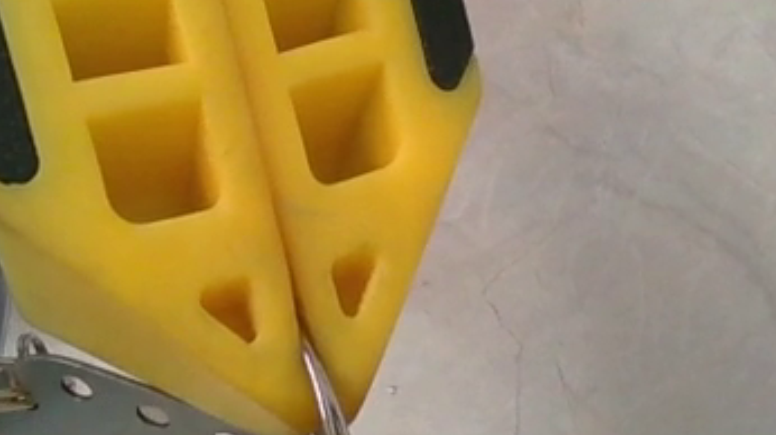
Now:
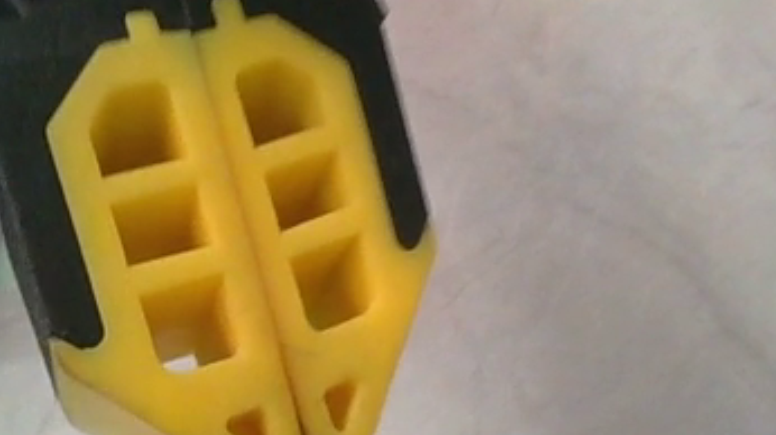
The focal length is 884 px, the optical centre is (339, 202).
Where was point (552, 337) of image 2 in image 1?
[597, 322]
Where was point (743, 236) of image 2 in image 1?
out of view
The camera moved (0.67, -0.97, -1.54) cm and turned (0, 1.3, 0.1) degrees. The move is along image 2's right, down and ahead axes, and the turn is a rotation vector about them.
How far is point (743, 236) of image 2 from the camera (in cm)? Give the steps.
Match in image 1: out of view, so can't triangulate
Estimated depth ≈ 45.1 cm
